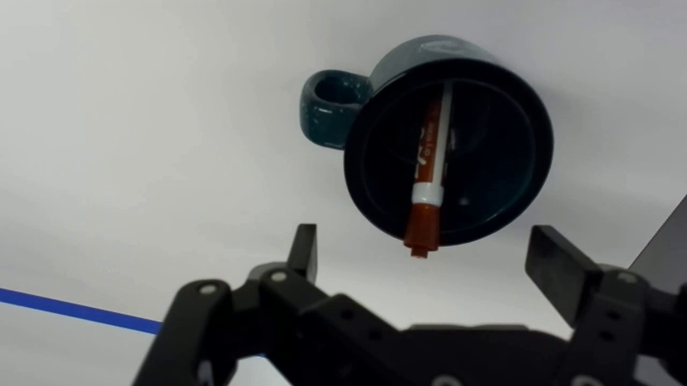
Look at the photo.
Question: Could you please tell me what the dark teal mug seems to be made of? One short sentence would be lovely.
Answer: The mug seems to be made of glazed ceramic.

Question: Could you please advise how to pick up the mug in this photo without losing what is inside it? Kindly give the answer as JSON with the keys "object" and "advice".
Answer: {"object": "mug", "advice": "Grip it firmly by the handle or rim and keep it from tipping so that the item inside does not fall out."}

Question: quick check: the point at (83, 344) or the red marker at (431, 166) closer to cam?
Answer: The red marker at (431, 166)

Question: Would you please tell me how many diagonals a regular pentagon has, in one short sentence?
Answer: A regular pentagon has five diagonals.

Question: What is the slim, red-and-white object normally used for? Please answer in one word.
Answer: Writing

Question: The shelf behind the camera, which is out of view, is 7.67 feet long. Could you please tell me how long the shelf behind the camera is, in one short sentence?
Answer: The shelf is 7.67 feet long.

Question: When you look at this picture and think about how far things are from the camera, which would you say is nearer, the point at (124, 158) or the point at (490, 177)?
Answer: The point at (490, 177)

